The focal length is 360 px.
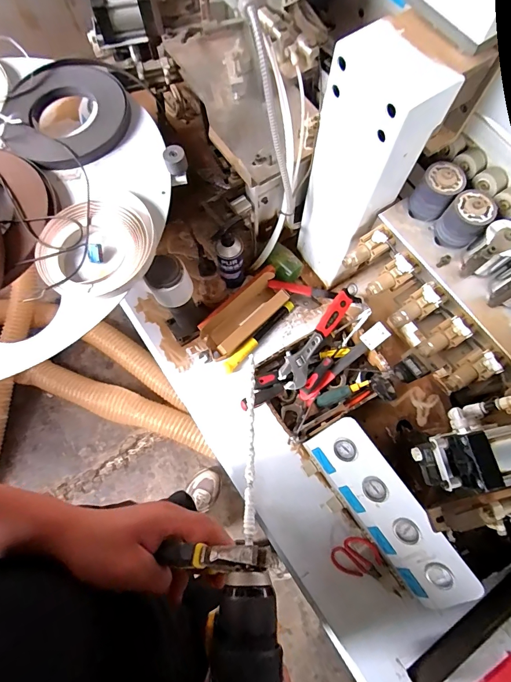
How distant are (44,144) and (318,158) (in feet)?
1.743

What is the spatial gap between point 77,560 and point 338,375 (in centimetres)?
67.6

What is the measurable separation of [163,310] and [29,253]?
386 mm

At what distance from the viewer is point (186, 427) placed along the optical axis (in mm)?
1343

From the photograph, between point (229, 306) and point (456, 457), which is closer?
point (456, 457)

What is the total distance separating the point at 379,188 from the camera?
1.972ft

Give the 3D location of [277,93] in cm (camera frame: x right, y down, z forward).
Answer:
(3.9, -43.5, 63.1)

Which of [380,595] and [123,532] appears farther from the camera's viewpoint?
[380,595]

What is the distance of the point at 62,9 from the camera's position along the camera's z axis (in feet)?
3.330

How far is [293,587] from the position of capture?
1.269 metres

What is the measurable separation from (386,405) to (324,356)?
0.609 ft

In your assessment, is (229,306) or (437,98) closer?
(437,98)

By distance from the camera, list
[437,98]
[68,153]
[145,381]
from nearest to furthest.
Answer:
[437,98], [68,153], [145,381]

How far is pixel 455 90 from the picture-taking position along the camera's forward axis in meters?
0.478

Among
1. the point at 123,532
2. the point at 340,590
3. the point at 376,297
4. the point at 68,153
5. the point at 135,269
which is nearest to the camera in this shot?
the point at 123,532

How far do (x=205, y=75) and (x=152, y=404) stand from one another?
1.068 metres

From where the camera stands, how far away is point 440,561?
643 mm

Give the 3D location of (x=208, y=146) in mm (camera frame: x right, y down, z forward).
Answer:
(-137, -563, 1036)

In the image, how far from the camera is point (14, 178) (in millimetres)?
686

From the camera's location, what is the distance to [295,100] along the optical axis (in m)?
0.651

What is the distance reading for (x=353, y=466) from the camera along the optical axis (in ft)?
2.311

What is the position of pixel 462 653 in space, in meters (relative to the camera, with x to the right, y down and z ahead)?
(0.389, 0.588, 0.675)

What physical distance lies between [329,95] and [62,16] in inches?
39.32
